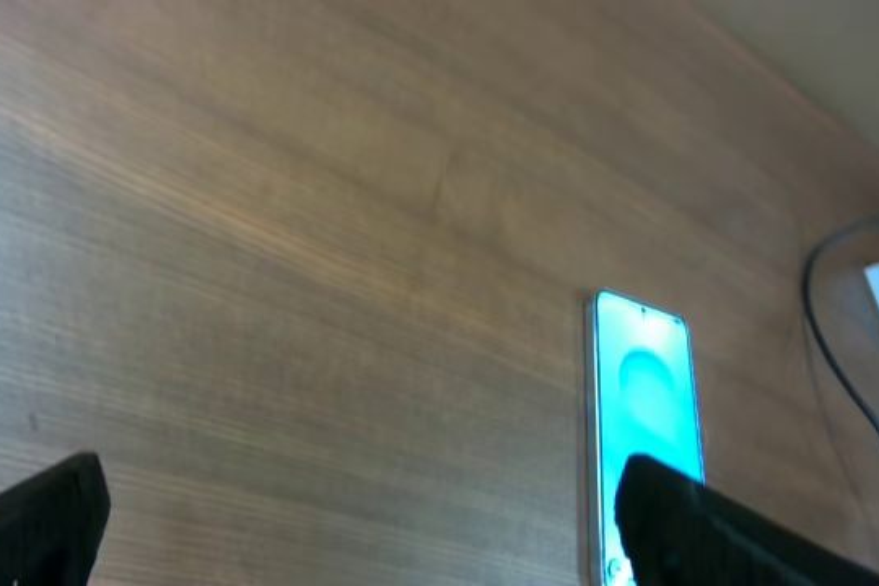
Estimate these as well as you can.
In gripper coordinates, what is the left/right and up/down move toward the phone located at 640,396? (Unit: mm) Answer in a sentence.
The gripper should go 138 mm to the right and 92 mm down.
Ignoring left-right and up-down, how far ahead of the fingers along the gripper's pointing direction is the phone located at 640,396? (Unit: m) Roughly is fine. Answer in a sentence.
The gripper's remaining advance to be level with the phone located at 640,396 is 0.15 m.
